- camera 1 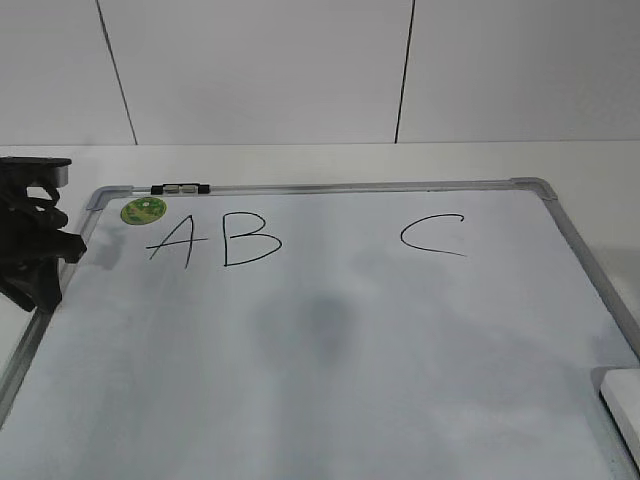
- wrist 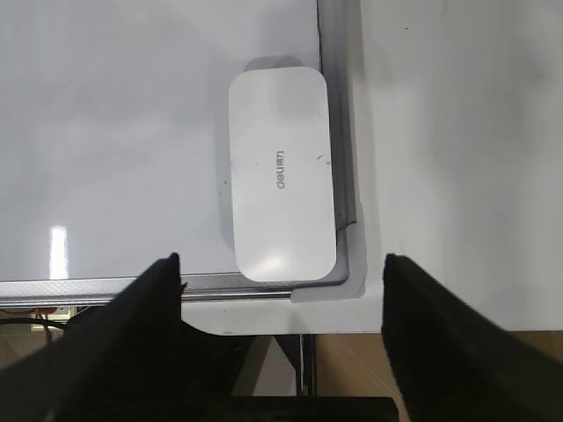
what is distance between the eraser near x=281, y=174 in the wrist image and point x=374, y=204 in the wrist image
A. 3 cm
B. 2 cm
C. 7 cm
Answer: C. 7 cm
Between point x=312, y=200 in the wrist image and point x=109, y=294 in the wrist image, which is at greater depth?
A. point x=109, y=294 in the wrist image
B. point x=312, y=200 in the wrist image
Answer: A. point x=109, y=294 in the wrist image
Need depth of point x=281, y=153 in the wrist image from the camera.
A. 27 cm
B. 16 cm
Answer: A. 27 cm
